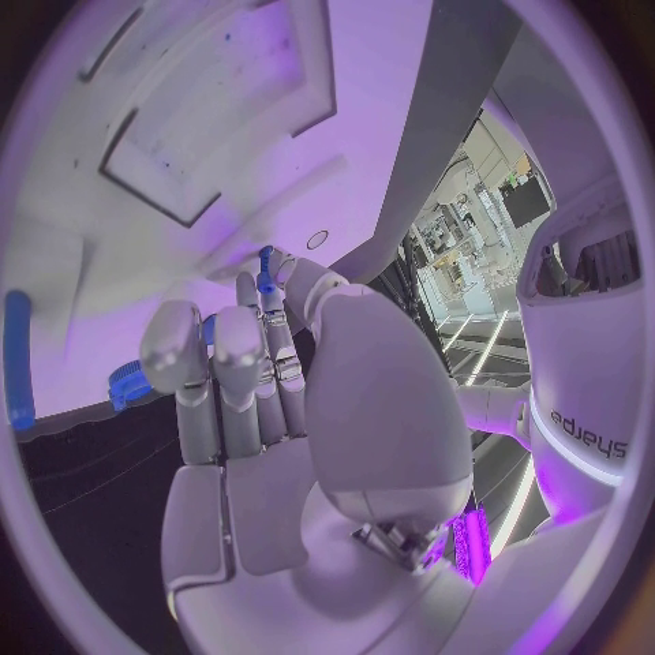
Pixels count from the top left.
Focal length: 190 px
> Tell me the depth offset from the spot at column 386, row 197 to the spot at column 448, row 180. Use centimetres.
156.9
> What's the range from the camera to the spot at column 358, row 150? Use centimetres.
9.4
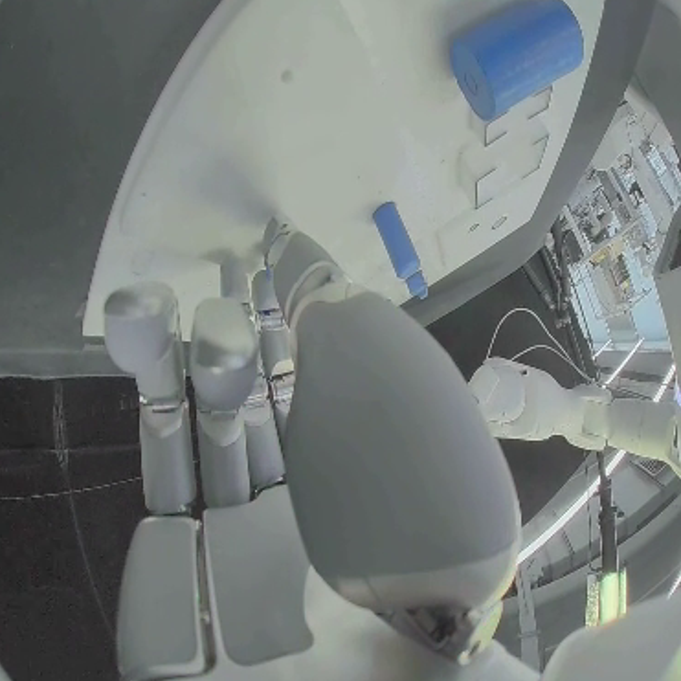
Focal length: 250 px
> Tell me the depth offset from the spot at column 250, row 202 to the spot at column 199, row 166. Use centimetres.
-2.9
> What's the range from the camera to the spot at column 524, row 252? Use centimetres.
50.9
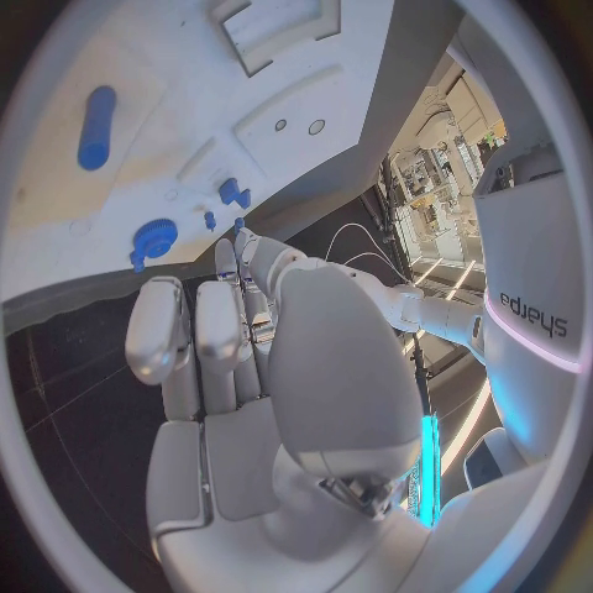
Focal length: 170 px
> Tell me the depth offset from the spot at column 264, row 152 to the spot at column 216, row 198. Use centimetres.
3.3
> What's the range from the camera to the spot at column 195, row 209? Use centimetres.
19.4
